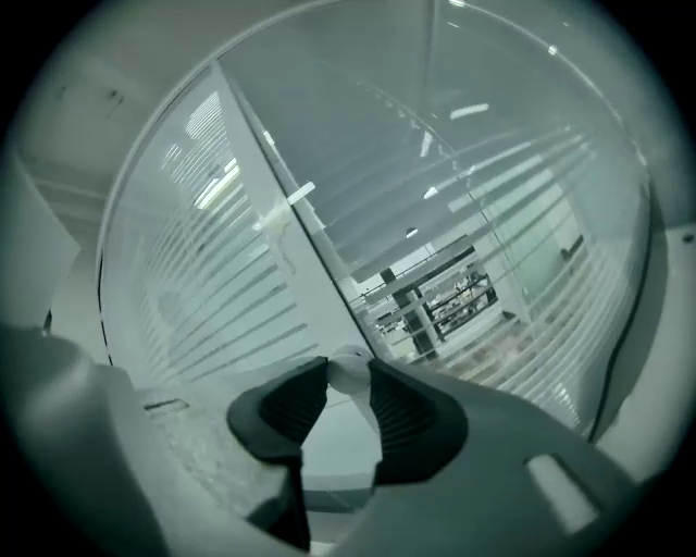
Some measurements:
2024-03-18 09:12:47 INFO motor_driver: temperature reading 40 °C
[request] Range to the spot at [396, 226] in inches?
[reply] Somewhere near 4.9 inches.
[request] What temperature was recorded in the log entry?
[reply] The log entry recorded a temperature of 40 °C.
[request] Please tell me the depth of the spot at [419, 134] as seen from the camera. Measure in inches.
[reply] Close to 4.7 inches.
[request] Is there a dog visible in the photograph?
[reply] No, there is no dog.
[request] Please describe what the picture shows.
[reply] A fisheye view shows a gripper with two dark, ridged fingers in front of a glossy, striped surface with a pale diagonal bar, with an indoor space visible beyond.
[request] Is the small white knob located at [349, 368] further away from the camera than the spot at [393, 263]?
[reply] nope
